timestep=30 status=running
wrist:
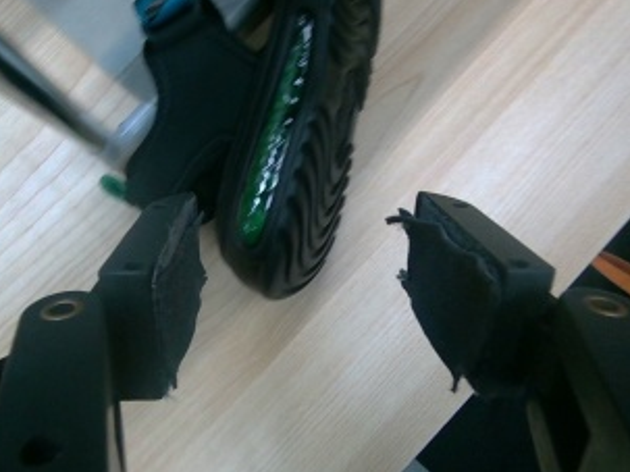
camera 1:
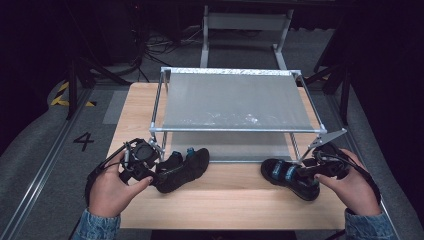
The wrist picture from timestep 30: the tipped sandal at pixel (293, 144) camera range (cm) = 15.2
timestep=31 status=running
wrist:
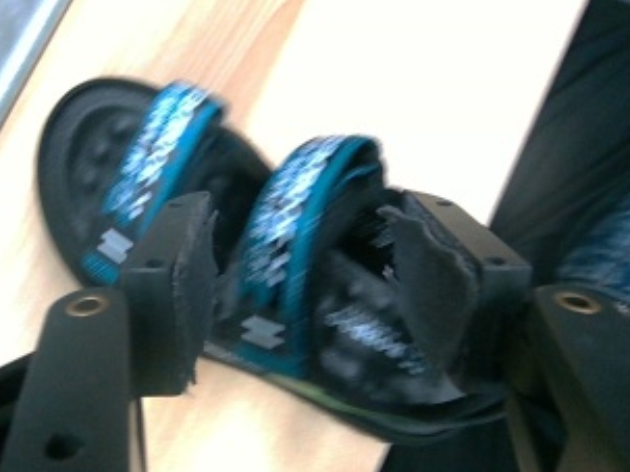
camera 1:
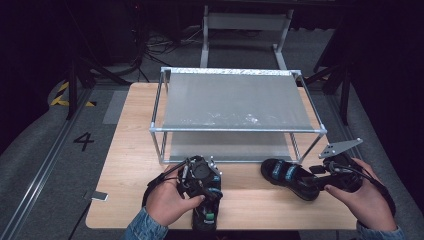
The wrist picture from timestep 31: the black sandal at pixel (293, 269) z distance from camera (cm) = 13.6
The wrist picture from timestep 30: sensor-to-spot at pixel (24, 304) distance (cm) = 20.4
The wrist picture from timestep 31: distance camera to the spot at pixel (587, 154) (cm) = 30.8
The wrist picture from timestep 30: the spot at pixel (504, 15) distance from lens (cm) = 23.6
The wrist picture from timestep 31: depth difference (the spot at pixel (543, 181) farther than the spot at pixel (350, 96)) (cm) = 10.6
